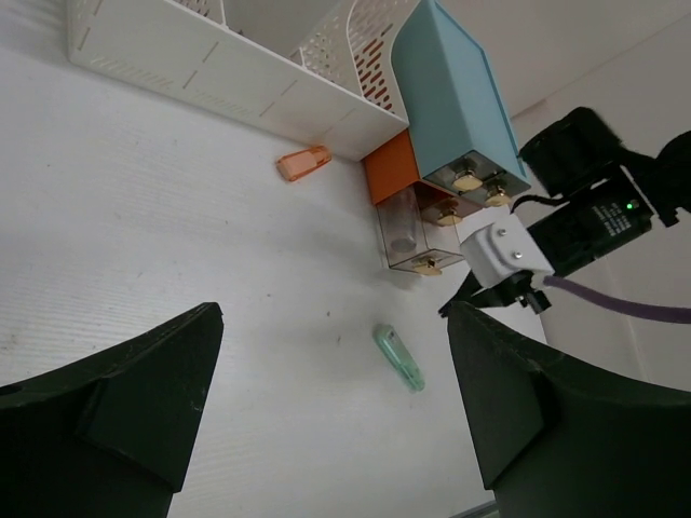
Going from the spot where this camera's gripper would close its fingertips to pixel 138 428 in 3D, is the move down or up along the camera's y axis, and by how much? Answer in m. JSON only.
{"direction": "down", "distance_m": 0.020}

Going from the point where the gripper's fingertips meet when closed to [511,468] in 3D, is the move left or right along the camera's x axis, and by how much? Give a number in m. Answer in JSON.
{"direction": "right", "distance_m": 0.042}

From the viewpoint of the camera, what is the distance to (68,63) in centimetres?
31.4

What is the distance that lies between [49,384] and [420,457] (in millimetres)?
426

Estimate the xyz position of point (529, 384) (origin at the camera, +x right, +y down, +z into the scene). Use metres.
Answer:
(0.036, 0.024, 0.083)

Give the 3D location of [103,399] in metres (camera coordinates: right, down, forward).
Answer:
(-0.046, 0.025, 0.079)

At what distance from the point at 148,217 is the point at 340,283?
19.9 centimetres

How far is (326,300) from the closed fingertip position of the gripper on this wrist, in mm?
274

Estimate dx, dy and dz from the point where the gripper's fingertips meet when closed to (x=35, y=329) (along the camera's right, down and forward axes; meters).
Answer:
(-0.177, 0.021, 0.095)

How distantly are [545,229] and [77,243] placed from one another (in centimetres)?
35.2

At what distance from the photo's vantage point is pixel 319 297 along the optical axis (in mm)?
416

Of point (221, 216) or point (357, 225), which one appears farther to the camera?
point (357, 225)

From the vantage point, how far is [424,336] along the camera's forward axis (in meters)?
0.521

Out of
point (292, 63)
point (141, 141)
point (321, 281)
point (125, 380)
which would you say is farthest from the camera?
point (321, 281)

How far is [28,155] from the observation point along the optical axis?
0.273 meters

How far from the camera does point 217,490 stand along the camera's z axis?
11.23 inches

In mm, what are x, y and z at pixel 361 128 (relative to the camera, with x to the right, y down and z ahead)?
(14, -155, 480)

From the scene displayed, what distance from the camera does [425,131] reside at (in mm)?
487

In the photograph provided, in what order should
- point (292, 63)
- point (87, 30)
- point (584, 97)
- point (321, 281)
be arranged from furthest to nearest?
1. point (584, 97)
2. point (321, 281)
3. point (292, 63)
4. point (87, 30)

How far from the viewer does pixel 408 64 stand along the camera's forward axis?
513mm

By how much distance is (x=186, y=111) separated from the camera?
0.379m

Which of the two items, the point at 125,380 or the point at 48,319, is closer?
the point at 125,380

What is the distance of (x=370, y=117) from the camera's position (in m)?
0.461

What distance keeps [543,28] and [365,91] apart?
425mm

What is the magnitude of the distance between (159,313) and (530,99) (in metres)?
0.896

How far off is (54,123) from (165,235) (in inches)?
4.14

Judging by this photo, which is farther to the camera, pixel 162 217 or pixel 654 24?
pixel 654 24
